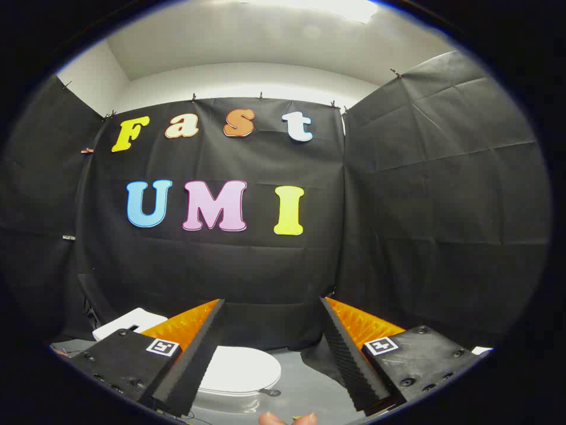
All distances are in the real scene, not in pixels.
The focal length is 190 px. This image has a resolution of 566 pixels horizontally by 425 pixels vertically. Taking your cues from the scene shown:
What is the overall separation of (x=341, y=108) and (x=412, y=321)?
67.74 inches

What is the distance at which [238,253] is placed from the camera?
0.999 metres

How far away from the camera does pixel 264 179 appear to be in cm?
107.9

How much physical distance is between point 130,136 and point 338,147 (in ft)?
5.071

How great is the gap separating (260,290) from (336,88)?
200.1cm

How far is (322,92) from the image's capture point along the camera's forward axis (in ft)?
4.317

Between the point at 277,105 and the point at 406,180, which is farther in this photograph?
the point at 277,105

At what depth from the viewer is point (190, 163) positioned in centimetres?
101.7

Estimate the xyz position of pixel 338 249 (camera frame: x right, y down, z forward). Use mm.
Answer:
(336, 259, 1101)

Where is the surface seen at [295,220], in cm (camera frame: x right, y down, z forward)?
(6.9, 5.1, 107.5)

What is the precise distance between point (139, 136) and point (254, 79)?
1083 millimetres

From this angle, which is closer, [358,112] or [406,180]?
[406,180]

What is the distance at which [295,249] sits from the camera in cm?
105.4

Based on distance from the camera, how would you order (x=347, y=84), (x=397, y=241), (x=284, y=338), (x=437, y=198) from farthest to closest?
(x=347, y=84) > (x=284, y=338) > (x=397, y=241) > (x=437, y=198)

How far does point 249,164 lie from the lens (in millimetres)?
1078

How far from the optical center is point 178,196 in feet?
3.219

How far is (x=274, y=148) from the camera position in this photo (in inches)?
44.08

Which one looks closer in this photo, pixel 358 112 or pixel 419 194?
pixel 419 194

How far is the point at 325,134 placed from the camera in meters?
1.204

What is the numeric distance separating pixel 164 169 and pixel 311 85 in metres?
1.451

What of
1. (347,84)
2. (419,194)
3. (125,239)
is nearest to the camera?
(419,194)

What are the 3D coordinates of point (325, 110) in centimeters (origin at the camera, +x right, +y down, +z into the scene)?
(33.5, -90.6, 124.7)

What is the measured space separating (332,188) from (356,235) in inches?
14.24
